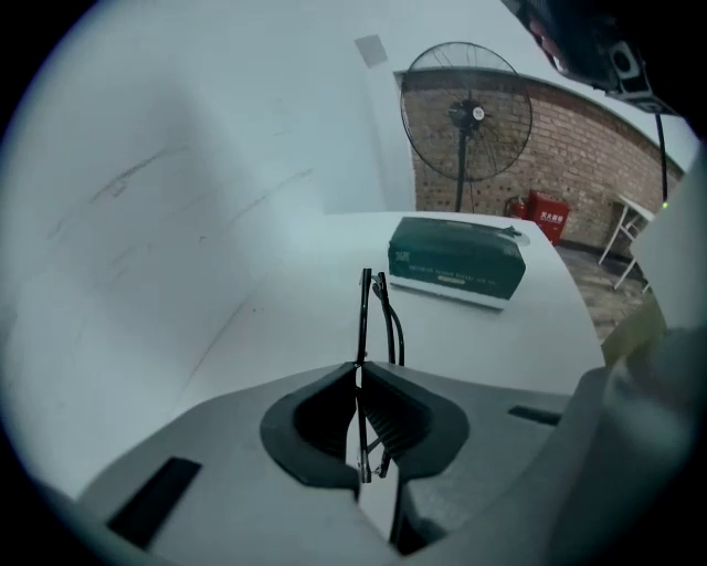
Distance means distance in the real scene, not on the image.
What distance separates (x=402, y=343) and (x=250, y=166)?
412 millimetres

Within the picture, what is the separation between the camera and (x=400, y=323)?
20.4 cm

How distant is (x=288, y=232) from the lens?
388mm

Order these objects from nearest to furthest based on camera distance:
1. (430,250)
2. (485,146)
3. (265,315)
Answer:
(430,250) → (265,315) → (485,146)

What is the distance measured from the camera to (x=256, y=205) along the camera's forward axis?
29.8 centimetres

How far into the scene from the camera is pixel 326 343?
0.668 ft

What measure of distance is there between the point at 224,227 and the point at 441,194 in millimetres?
1673

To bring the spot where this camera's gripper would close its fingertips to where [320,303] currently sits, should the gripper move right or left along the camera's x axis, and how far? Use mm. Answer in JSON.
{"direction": "left", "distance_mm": 61}

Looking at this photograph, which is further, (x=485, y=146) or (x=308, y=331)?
(x=485, y=146)

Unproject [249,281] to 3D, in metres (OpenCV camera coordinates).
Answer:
(-0.212, 0.000, 0.301)

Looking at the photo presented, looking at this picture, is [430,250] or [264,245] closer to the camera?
[430,250]

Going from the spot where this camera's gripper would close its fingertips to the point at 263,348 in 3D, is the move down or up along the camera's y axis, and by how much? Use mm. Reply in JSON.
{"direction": "down", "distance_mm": 43}

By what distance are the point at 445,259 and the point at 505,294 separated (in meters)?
0.09

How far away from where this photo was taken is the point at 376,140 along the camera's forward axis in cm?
87.8

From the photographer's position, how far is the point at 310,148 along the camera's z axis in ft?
1.34

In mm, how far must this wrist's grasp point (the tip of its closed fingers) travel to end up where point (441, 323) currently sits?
128

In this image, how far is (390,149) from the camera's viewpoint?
1.06 m

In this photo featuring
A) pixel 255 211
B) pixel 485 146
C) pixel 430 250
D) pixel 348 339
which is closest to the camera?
pixel 430 250

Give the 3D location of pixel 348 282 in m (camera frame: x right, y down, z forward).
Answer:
(-0.011, 0.001, 0.272)

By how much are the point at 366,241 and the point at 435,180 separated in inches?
56.28

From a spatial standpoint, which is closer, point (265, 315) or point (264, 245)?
point (265, 315)

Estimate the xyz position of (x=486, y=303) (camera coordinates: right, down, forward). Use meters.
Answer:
(0.166, 0.028, 0.179)

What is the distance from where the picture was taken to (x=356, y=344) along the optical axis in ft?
0.64

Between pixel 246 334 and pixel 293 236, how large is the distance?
0.26 meters

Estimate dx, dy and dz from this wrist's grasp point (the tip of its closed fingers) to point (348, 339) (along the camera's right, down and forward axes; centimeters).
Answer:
(-1.7, 2.0, 9.2)

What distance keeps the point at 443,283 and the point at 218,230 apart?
36.3cm

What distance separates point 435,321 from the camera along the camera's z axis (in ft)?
0.64
